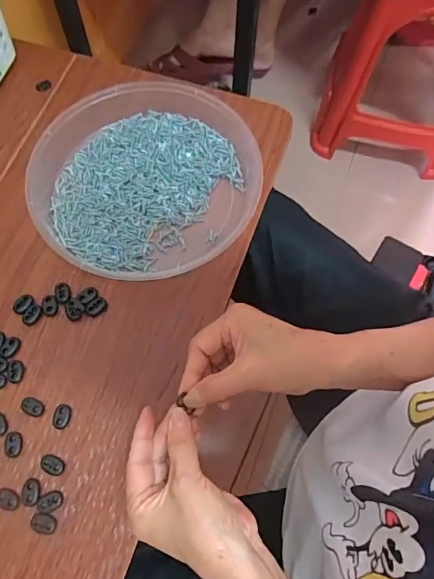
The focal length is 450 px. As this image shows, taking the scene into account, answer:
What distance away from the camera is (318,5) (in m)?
1.398

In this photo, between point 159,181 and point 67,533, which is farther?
point 159,181

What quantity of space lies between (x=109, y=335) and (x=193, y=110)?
27.1cm

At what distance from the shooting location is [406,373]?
13.80 inches

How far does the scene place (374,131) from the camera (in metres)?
1.109

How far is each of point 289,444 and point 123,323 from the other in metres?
0.274

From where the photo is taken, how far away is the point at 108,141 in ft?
1.687

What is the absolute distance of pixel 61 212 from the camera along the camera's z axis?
0.477 m

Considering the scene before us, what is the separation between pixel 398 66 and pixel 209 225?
1.079 meters

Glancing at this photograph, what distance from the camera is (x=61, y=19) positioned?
0.909 metres

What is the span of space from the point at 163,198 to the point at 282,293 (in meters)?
0.163

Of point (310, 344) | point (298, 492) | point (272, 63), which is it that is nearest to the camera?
point (310, 344)

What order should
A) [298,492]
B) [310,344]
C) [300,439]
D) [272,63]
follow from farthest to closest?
[272,63]
[300,439]
[298,492]
[310,344]

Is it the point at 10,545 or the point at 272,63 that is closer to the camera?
the point at 10,545

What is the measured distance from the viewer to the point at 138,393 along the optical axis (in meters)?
0.406

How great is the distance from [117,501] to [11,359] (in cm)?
16.6

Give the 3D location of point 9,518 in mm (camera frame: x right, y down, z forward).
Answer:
(-177, 196, 353)

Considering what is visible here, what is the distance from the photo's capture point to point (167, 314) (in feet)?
1.426

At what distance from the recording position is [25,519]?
353 mm

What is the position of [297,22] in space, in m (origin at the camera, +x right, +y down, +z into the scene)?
(0.229, -0.770, 1.415)

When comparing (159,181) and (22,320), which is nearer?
(22,320)

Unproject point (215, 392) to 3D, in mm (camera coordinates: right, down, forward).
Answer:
(-2, 81, 334)

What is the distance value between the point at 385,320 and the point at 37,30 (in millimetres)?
836
